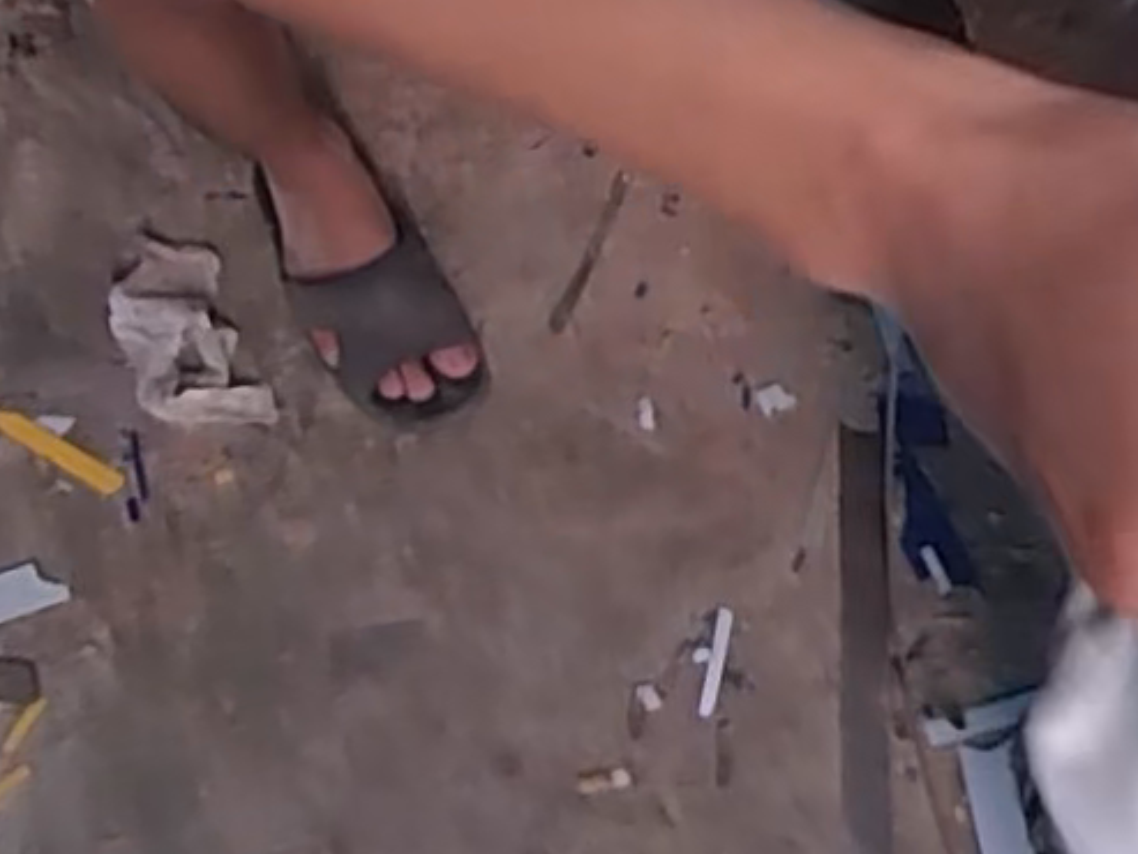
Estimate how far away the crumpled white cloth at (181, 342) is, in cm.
113.7
